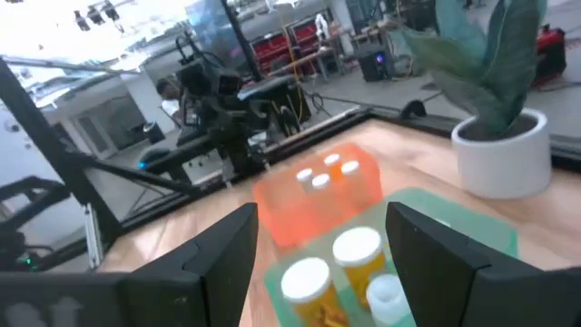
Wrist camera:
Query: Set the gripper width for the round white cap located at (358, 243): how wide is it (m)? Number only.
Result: 0.044
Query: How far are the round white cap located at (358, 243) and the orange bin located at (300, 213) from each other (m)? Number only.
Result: 0.150
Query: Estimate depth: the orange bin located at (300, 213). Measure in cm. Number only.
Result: 40.7
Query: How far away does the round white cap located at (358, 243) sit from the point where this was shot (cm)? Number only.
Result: 26.5
